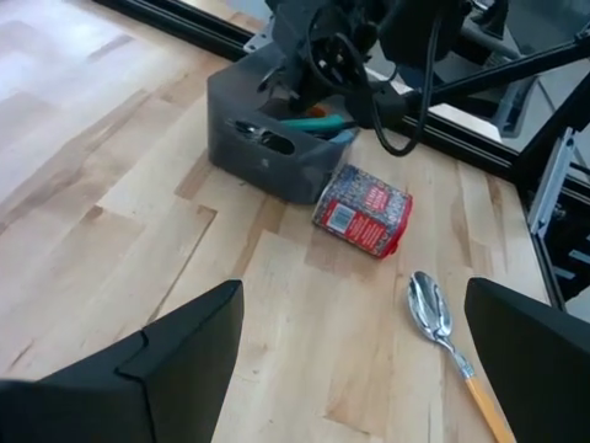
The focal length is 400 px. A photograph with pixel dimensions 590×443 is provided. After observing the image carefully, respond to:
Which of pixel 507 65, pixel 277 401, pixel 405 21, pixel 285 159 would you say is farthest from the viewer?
pixel 507 65

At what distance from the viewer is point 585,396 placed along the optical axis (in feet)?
0.20

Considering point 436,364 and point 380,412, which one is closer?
point 380,412

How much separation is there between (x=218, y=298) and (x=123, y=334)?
0.667 ft

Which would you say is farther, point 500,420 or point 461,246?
point 461,246

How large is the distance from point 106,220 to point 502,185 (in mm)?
521

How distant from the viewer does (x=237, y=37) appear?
0.59 meters

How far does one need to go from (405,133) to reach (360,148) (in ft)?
0.34

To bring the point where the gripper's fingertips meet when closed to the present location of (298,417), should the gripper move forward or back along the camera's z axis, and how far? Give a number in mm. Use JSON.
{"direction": "forward", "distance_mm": 151}

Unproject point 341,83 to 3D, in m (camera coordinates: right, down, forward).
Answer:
(0.043, -0.128, 0.367)

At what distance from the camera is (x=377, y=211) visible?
1.176ft

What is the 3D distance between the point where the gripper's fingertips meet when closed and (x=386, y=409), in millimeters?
212

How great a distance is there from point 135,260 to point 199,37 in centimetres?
38.1

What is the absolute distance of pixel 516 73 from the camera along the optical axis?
48.3 centimetres

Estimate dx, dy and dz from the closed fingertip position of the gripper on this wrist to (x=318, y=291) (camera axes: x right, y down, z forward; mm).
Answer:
(3, 39, 227)

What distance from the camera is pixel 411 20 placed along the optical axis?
286 millimetres

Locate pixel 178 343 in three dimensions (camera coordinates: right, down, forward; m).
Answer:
(-0.020, 0.021, 0.071)

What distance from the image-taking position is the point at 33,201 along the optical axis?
0.31 meters

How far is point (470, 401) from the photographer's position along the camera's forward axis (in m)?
0.30

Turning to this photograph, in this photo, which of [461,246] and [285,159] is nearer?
[285,159]

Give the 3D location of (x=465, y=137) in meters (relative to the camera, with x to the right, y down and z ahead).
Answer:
(0.264, -0.130, 0.599)

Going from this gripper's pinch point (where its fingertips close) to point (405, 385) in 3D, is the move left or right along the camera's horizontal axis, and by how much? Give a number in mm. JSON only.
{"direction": "right", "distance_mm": 67}

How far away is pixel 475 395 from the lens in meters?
0.30

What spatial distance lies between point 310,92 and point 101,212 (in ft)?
0.73

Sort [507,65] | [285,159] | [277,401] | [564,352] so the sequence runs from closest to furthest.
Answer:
1. [564,352]
2. [277,401]
3. [285,159]
4. [507,65]

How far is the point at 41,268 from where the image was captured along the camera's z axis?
0.916 ft

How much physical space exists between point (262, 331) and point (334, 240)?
12.5cm
